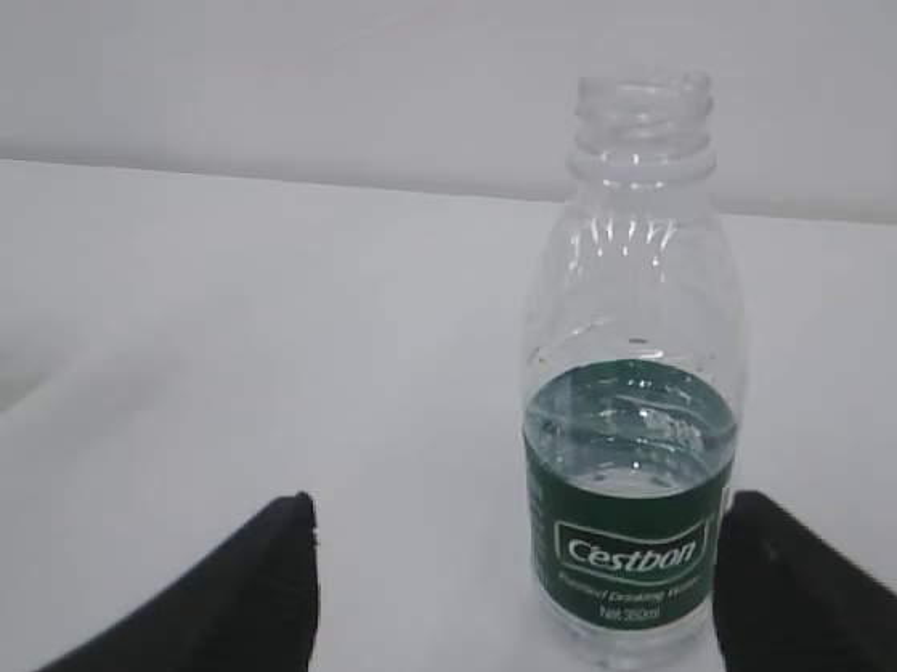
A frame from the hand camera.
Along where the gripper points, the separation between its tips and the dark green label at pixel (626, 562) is 7.0 cm.
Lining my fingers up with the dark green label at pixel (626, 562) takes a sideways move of 3.3 cm right.
